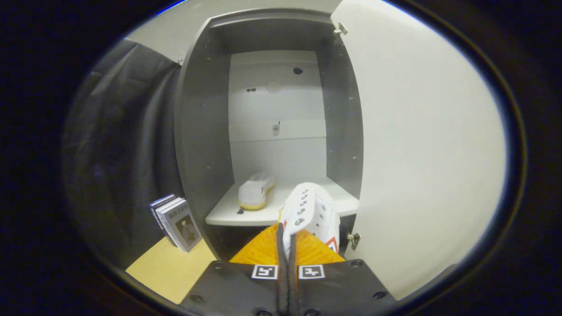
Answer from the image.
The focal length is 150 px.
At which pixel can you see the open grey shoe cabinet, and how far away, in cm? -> (x=203, y=130), 30.7 cm
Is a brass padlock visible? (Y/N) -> N
